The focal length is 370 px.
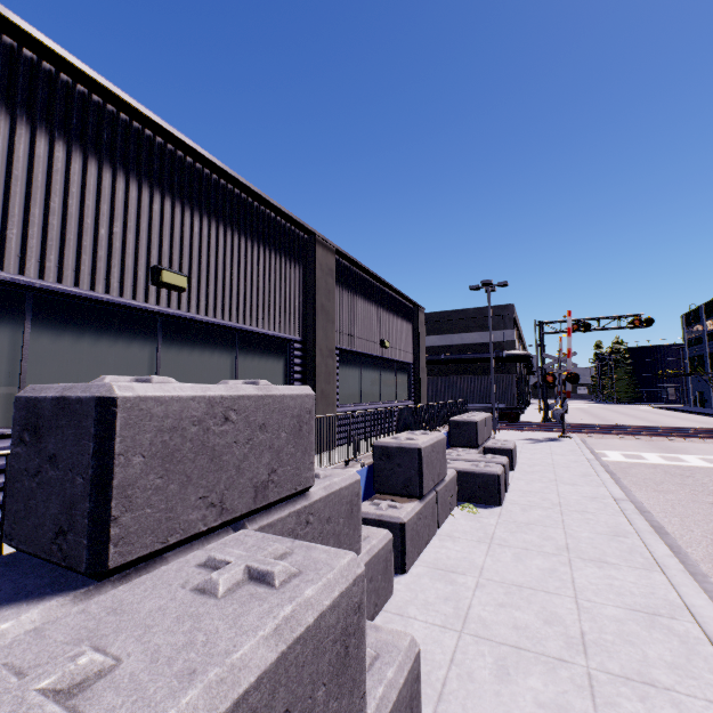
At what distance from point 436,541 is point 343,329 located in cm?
552

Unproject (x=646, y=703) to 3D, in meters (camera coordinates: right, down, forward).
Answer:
(2.58, 3.09, 3.25)

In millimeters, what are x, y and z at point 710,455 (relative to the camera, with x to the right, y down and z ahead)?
(16262, 4564, 16757)

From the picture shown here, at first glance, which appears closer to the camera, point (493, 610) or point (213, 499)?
point (213, 499)

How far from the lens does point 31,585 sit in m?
1.81

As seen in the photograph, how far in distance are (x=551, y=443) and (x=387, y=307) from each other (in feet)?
42.4

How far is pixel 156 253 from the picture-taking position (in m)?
5.09

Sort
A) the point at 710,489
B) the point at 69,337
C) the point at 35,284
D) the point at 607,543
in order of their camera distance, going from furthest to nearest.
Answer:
1. the point at 710,489
2. the point at 607,543
3. the point at 69,337
4. the point at 35,284

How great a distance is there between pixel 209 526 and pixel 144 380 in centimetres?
104

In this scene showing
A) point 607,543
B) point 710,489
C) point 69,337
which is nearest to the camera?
point 69,337

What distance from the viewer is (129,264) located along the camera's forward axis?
4734mm

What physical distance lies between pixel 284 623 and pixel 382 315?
1128cm

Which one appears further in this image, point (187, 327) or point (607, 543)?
point (607, 543)

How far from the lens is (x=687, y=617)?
446cm

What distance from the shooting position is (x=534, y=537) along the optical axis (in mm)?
6917

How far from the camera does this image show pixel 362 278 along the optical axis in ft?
36.5

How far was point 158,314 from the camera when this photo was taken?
5.11 meters

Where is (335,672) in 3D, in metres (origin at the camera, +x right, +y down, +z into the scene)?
(-0.10, 1.54, 1.78)

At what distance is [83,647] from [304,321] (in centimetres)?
717

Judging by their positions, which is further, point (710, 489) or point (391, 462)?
point (710, 489)

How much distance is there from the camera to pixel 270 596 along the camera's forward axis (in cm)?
170

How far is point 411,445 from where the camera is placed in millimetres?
6708

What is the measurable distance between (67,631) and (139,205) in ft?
16.3
